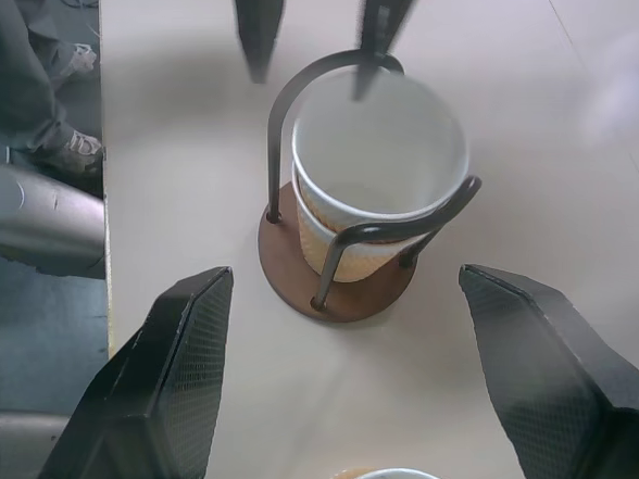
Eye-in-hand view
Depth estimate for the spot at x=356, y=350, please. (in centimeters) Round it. 26 centimeters
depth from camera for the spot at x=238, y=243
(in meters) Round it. 0.28 meters
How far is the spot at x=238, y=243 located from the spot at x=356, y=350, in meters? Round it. 0.10 meters
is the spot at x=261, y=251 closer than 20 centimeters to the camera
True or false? false
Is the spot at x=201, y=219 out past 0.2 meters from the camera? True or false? true
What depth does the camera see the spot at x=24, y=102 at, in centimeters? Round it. 85 centimeters
